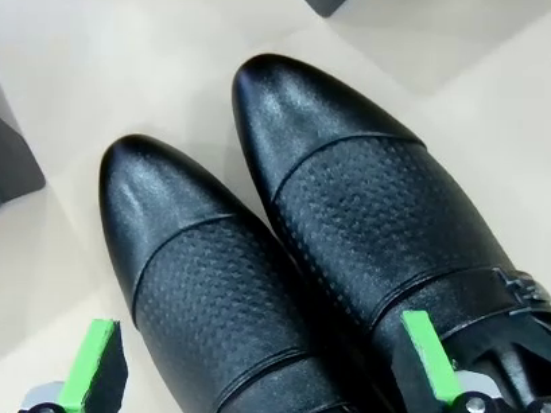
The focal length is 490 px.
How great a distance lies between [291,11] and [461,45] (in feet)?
0.338

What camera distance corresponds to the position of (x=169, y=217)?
0.223m

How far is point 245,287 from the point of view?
0.203 meters

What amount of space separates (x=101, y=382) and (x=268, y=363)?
3.21 inches

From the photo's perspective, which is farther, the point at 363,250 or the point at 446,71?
the point at 446,71

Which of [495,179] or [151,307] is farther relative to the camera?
[495,179]

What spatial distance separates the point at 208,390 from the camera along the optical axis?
0.188 metres

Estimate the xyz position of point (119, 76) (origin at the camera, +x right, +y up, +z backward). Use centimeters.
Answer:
(-9.5, 7.9, -27.8)

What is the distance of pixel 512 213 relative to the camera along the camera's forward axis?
0.253 meters

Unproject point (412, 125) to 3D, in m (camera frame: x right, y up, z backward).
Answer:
(0.077, 0.045, -0.263)

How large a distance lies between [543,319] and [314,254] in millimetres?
101

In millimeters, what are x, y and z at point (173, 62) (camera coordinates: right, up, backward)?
(-61, 85, -277)

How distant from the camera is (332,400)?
0.164 meters

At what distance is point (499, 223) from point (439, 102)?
0.249 feet

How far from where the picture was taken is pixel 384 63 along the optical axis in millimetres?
267

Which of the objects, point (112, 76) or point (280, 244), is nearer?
point (280, 244)

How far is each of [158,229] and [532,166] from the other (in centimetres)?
20.8

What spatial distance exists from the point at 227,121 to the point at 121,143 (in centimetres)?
6.1

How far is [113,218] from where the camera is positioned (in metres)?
0.238

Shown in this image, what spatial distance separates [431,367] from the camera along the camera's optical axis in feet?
0.355

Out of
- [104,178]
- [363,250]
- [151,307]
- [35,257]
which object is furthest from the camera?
[35,257]

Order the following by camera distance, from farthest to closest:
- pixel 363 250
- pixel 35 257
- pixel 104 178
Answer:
pixel 35 257 → pixel 104 178 → pixel 363 250

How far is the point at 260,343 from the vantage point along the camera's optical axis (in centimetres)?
18.6
